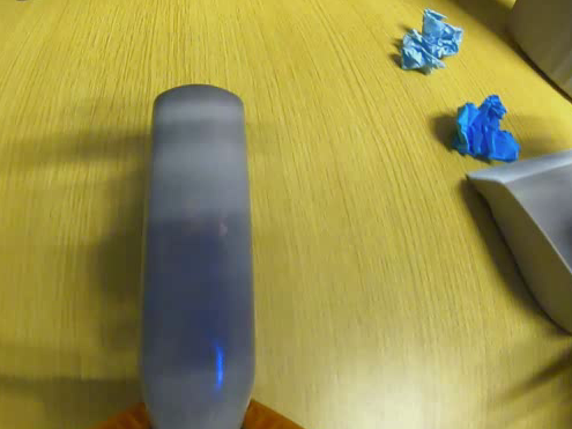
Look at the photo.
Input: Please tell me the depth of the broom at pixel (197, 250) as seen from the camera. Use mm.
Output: Depth: 105 millimetres.
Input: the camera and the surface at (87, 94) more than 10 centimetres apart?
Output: Yes.
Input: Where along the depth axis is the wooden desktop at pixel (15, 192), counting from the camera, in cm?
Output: 17.4 centimetres.
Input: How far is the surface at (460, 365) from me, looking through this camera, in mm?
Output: That's 173 millimetres.
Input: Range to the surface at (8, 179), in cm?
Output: Around 17.6 centimetres.
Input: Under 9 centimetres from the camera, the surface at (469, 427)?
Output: No.
